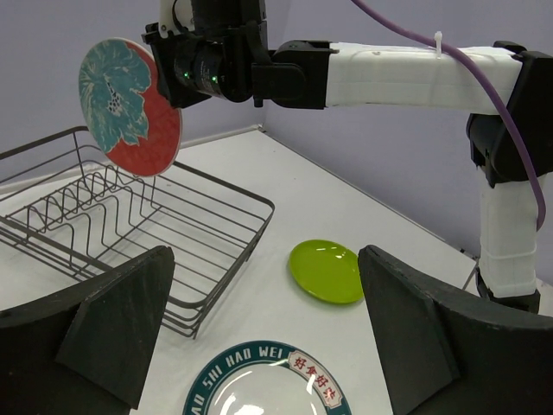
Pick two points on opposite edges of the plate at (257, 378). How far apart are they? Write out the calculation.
Physical size ≈ 17.7 cm
Opposite edges: (197, 377), (332, 377)
Size in pixels = 332 - 197 = 135 px
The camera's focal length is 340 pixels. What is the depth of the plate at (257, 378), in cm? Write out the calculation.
Depth = focal length × physical size / size in pixels = 340 × 17.7 / 135 = 44.6 cm
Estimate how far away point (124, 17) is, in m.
0.622
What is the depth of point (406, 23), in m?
0.749
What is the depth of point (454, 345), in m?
0.070
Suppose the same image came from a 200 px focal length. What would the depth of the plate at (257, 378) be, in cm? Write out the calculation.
Depth = focal length × physical size / size in pixels = 200 × 17.7 / 135 = 26.2 cm
